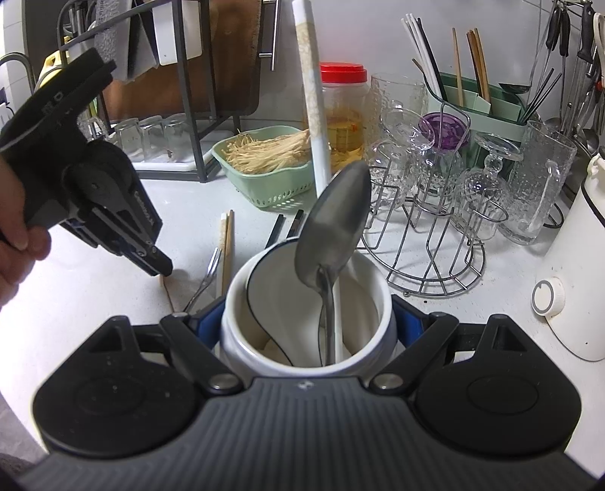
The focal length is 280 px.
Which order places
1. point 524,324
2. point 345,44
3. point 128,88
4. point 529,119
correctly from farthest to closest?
1. point 128,88
2. point 345,44
3. point 529,119
4. point 524,324

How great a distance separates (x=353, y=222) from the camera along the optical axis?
0.085 meters

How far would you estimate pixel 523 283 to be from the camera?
257 millimetres

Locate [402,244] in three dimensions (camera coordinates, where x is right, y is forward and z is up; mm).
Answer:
(111, 309, -15)

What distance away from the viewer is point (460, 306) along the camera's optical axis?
24.3cm

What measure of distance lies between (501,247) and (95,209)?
43.3cm

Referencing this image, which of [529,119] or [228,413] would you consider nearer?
[228,413]

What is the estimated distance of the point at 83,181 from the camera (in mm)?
132

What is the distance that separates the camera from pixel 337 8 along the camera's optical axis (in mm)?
341

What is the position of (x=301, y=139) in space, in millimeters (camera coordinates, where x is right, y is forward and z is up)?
(-6, 307, 105)

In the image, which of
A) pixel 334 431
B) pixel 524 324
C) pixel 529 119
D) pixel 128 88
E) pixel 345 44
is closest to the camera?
pixel 334 431

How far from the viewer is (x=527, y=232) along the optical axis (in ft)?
0.889

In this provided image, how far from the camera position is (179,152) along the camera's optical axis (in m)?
0.440

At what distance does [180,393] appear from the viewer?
48mm

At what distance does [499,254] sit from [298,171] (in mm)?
275

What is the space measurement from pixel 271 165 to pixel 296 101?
0.214 metres

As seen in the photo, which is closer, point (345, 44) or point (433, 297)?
point (433, 297)

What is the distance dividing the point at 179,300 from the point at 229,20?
16.66 inches

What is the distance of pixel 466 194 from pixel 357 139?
0.196 meters

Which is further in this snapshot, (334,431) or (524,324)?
(524,324)

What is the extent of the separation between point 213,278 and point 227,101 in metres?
0.296

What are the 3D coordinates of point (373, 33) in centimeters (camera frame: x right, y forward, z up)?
(10.8, 35.7, 31.8)

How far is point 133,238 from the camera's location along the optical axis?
181 millimetres
